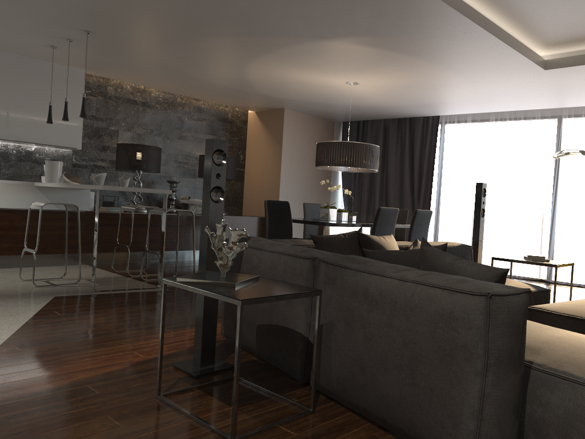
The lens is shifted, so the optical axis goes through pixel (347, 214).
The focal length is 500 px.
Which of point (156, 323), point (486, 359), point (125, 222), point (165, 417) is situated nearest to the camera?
point (486, 359)

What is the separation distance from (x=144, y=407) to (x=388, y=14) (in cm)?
328

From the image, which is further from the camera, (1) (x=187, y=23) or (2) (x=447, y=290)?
(1) (x=187, y=23)

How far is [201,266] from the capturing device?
276cm

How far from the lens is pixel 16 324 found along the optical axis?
342 cm

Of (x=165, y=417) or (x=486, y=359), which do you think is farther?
(x=165, y=417)

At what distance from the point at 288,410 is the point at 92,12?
3.91 m

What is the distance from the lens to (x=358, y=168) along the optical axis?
621 cm

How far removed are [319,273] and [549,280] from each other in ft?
19.3

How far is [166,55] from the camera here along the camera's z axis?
5.59m

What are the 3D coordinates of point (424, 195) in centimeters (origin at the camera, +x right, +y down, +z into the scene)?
(130, -33, 852)

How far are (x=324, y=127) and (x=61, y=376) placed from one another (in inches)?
280

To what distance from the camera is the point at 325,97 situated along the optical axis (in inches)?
286

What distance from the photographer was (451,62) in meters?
5.18

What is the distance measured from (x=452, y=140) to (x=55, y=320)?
6.45 meters

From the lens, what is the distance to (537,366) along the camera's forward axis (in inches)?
75.8

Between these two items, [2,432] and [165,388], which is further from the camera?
[165,388]

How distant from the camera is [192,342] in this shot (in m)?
3.27

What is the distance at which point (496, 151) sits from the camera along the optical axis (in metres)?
7.99

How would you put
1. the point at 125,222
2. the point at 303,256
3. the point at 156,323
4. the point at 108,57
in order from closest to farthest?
the point at 303,256
the point at 156,323
the point at 108,57
the point at 125,222

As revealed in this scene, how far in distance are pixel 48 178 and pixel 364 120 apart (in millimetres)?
5233

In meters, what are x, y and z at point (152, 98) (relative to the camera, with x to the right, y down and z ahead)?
(-2.95, -1.76, 7.58)

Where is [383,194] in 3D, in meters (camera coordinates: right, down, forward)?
(0.64, -0.36, 9.03)
